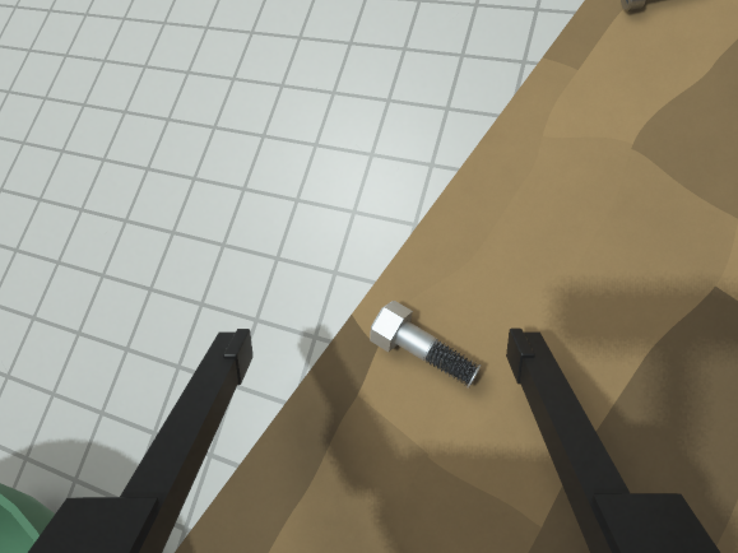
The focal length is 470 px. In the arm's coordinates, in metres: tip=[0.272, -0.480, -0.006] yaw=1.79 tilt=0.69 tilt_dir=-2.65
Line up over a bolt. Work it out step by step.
Bolt: at (418, 343)
Spot straight below the gripper: (398, 348)
Gap right in the picture ≈ 0.012 m
Gap up in the picture ≈ 0.002 m
Picture right, in the arm's axes = (cos(yaw), sin(yaw)) = (cos(1.79), sin(1.79)) = (-0.217, 0.976)
Picture up, in the arm's axes = (-sin(yaw), cos(yaw)) = (-0.976, -0.217)
Move = gap right × picture right + gap up × picture up = 0.012 × (-0.217, 0.976) + 0.002 × (-0.976, -0.217) = (-0.005, 0.011) m
Target = tip + move = (0.272, -0.480) + (-0.005, 0.011) = (0.267, -0.469) m
Length of the move = √((-0.005)² + 0.011²) = 0.012 m
Lined up to begin with (within 0.02 m)? 0.012 < 0.02, so yes
